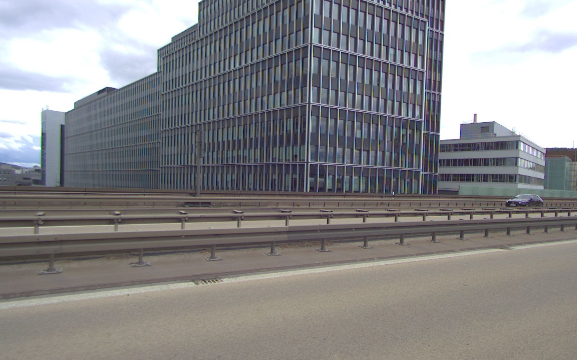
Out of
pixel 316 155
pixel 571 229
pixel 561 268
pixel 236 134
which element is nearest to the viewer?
pixel 561 268

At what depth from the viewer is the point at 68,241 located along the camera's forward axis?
5.41m

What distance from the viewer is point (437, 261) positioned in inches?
290

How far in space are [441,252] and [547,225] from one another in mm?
9125

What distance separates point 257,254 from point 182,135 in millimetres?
73920

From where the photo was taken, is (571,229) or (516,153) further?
(516,153)

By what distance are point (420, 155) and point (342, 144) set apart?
16.8 meters

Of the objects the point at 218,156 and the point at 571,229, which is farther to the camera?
the point at 218,156

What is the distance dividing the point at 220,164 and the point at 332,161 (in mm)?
24141

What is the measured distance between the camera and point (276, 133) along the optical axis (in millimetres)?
55512

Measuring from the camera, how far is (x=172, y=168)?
79.8m

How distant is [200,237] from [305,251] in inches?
95.7

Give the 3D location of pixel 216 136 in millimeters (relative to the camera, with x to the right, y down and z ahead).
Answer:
(-14112, -8202, 68090)

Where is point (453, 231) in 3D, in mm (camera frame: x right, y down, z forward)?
(5566, 1659, 11443)

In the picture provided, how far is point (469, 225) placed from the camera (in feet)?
34.0

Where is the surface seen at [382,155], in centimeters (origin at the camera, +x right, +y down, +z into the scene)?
(1586, -398, 5745)

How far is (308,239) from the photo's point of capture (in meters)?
8.73

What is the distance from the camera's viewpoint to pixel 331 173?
53416 millimetres

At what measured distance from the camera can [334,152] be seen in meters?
53.2

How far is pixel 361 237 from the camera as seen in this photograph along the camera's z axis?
881 centimetres

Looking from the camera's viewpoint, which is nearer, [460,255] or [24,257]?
[24,257]

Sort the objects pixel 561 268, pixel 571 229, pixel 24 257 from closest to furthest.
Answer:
pixel 24 257 < pixel 561 268 < pixel 571 229

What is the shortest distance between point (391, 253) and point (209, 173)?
6362 centimetres
